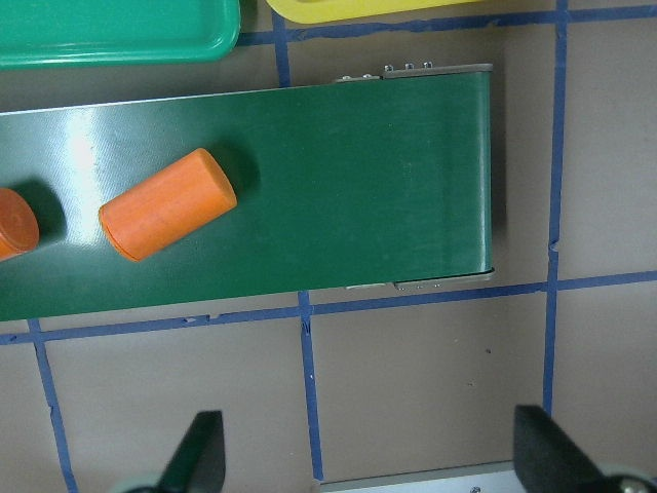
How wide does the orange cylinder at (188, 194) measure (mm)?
45 millimeters
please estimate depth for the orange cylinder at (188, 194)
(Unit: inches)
12.7 inches
